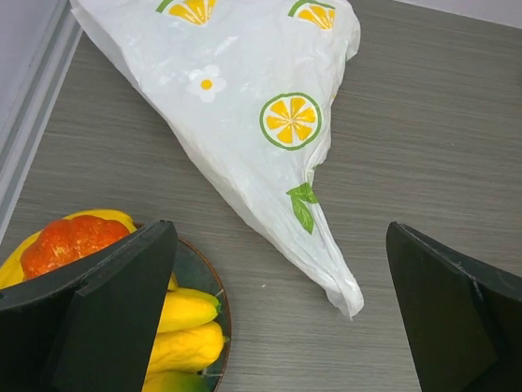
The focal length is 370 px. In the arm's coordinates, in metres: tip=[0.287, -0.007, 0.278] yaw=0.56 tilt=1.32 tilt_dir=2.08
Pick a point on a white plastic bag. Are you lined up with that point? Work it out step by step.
White plastic bag: at (237, 48)
Spot straight below the gripper: (239, 308)
Offset right in the picture ≈ -0.021 m
Offset up in the picture ≈ 0.248 m
Picture right, in the arm's axes = (cos(yaw), sin(yaw)) = (cos(0.56), sin(0.56)) = (0.847, 0.531)
Picture up, in the arm's axes = (-sin(yaw), cos(yaw)) = (-0.531, 0.847)
Move = offset right × picture right + offset up × picture up = -0.021 × (0.847, 0.531) + 0.248 × (-0.531, 0.847) = (-0.149, 0.199) m
Goal = tip + move = (0.287, -0.007) + (-0.149, 0.199) = (0.138, 0.192) m
Distance to move = √((-0.149)² + 0.199²) = 0.249 m
Lined up (within 0.02 m)? 0.249 ≥ 0.02, so no
